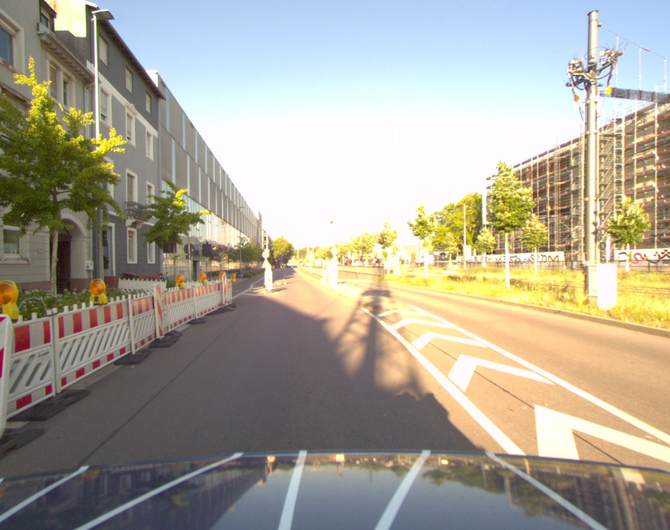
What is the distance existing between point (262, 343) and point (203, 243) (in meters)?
37.3

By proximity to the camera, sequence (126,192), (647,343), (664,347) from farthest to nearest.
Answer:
(126,192), (647,343), (664,347)

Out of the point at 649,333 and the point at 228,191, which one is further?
the point at 228,191

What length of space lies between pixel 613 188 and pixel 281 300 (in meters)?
54.7

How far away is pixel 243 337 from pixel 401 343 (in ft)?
11.8

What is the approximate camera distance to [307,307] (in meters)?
14.2

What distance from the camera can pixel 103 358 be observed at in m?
5.06

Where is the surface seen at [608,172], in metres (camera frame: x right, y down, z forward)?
(38.70, -13.11, 56.17)

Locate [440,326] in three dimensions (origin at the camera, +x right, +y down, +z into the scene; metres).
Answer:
(2.57, 1.56, 9.43)

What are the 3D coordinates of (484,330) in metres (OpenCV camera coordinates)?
(3.46, 1.55, 8.96)

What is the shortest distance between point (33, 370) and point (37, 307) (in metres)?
6.47

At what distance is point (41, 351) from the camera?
373 cm

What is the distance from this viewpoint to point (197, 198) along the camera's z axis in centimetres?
4025

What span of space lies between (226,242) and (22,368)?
57.6m

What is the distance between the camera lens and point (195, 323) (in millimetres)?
9950

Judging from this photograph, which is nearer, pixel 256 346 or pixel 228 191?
pixel 256 346

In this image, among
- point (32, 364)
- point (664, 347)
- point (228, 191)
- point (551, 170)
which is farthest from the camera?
point (551, 170)

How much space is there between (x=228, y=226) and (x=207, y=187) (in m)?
16.5

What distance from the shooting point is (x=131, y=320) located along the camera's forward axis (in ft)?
19.5

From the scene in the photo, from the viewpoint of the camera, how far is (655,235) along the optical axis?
49402 millimetres

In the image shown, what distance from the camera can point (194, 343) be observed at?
311 inches

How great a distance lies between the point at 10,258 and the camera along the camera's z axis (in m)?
12.6
